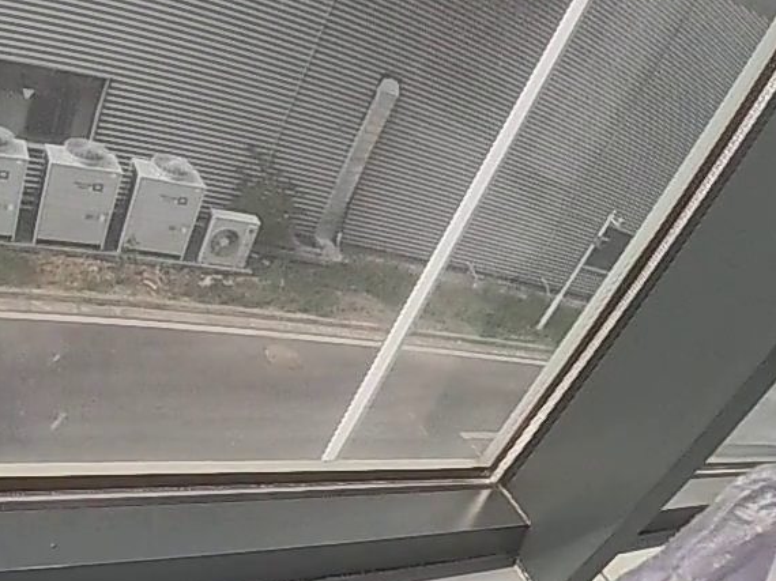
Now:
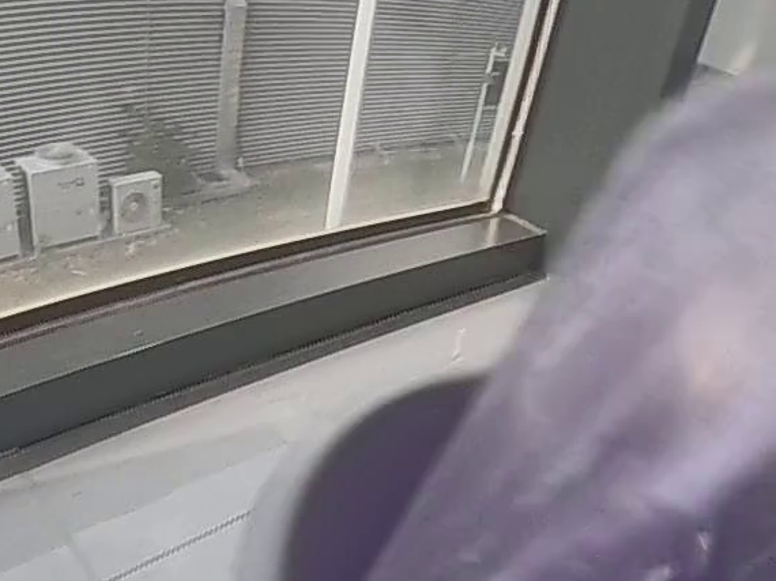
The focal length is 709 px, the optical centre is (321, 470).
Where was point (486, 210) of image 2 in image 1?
[484, 476]
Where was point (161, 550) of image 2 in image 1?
out of view
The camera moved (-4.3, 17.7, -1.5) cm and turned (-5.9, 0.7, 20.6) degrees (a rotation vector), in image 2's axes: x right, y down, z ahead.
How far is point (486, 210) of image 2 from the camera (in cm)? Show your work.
Match in image 1: (484, 476)
Lens distortion: too large to triangulate
Depth ≈ 79.4 cm
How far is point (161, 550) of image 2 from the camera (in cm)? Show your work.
Match in image 1: out of view, so can't triangulate
Depth ≈ 44.9 cm
